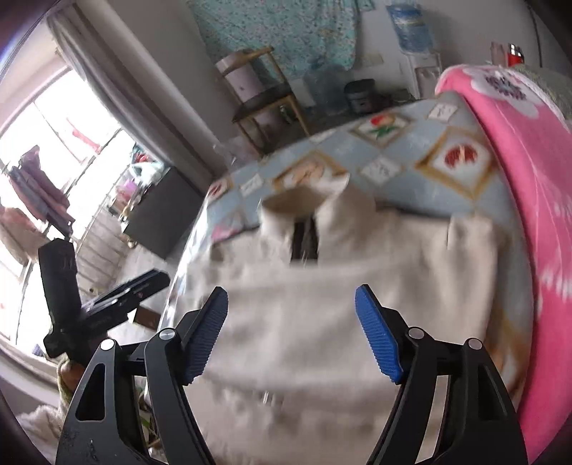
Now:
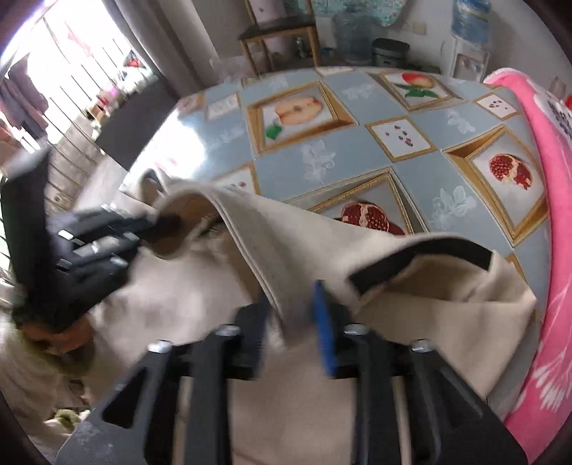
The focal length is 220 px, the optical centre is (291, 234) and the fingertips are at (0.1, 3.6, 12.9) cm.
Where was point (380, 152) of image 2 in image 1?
[370, 186]
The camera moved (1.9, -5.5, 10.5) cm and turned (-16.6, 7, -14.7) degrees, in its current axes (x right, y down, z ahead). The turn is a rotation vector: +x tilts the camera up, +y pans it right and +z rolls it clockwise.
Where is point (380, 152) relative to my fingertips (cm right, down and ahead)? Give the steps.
Match in image 1: (370, 186)
Lens distortion: too large to triangulate
Estimated depth ≈ 21.4 cm
Right of the camera ≈ 9.7 cm
Down from the camera ≈ -8.9 cm
From the fingertips = (right, down, depth) - fingertips = (9.7, -8.9, 21.4) - (0.1, 3.6, 12.9) = (9.6, -12.5, 8.5) cm
Between the fingers? no
